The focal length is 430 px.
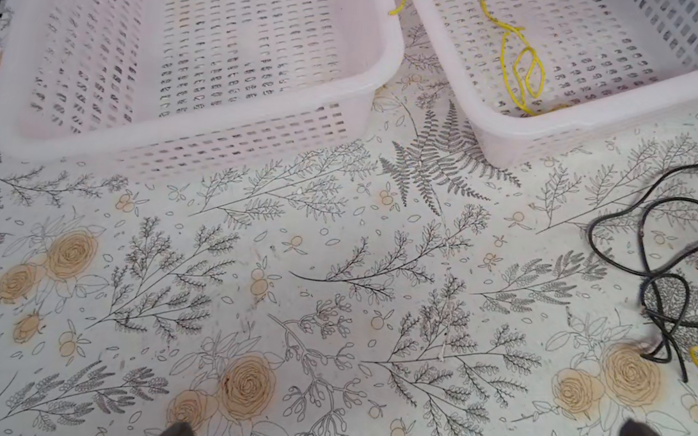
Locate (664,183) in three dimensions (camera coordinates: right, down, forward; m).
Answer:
(0.258, -0.026, 0.315)

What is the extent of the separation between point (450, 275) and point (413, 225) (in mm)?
47

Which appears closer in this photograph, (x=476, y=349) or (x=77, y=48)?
(x=476, y=349)

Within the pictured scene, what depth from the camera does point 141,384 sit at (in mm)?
325

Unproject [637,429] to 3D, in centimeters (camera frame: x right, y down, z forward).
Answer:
(6.0, 4.1, 8.2)

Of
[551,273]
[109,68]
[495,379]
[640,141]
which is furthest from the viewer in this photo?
[109,68]

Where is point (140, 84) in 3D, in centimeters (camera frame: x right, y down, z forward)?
(-18.8, -11.7, 42.8)

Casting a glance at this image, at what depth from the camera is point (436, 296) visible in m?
0.311

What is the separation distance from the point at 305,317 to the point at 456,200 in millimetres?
143

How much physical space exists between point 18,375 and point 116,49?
0.256m

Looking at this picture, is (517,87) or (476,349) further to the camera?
(517,87)

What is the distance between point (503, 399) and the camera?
27.6cm

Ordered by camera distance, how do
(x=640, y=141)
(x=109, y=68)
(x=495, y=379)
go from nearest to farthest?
(x=495, y=379) < (x=640, y=141) < (x=109, y=68)

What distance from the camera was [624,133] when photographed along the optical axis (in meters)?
0.339

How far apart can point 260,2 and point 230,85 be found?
0.340ft

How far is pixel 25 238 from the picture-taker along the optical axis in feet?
1.286

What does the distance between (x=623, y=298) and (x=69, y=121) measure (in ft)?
1.376

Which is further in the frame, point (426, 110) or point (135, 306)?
point (426, 110)

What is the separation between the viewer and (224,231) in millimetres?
364

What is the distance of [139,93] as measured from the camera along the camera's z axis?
1.387ft

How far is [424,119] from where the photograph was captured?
0.377 meters

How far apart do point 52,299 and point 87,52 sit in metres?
0.185

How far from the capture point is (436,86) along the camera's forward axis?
391mm
